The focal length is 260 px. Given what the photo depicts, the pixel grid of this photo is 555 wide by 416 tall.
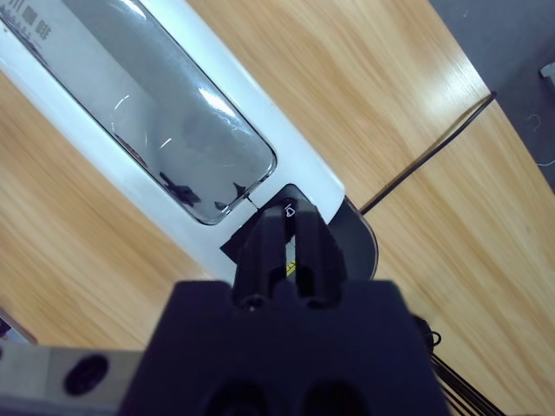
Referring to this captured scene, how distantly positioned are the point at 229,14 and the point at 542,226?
1.835 ft

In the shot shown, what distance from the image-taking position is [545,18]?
1.176 meters

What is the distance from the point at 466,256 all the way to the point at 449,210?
0.259ft

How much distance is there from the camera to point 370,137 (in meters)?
0.352

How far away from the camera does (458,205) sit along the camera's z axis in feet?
1.251

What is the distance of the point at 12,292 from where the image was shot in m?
0.309

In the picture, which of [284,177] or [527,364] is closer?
[284,177]

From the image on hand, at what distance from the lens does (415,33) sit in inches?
13.64

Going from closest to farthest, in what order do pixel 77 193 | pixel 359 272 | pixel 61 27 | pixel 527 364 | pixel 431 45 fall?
pixel 61 27 → pixel 359 272 → pixel 77 193 → pixel 431 45 → pixel 527 364

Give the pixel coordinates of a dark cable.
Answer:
(435, 151)

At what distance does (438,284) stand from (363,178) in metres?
0.203

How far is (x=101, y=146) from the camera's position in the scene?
0.122m

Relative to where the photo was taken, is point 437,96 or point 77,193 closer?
point 77,193

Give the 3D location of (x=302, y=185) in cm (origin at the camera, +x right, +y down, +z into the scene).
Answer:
(0.9, -1.8, 13.6)

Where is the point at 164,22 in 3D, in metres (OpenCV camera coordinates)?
(-0.055, -0.091, 0.117)

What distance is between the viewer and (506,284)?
16.05 inches

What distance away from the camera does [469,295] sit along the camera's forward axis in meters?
0.401

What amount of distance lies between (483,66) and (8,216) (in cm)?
166.4
